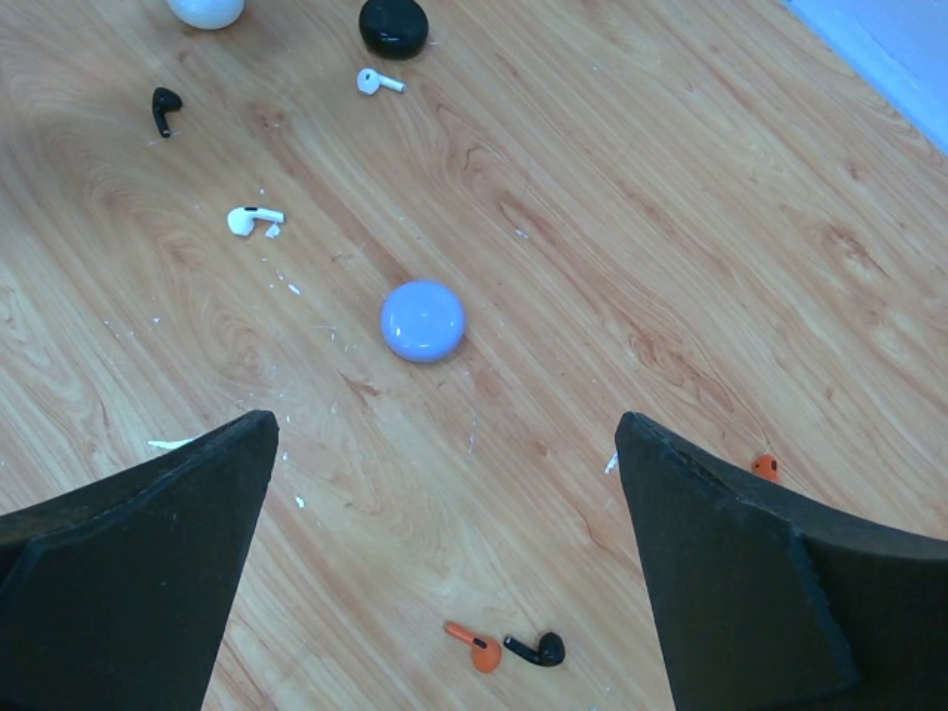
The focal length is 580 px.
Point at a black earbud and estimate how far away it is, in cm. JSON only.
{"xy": [551, 651], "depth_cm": 30.4}
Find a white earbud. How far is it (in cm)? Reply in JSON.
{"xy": [242, 218], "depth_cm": 34.5}
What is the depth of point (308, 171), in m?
0.374
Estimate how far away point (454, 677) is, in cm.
29.9
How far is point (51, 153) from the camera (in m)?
0.347
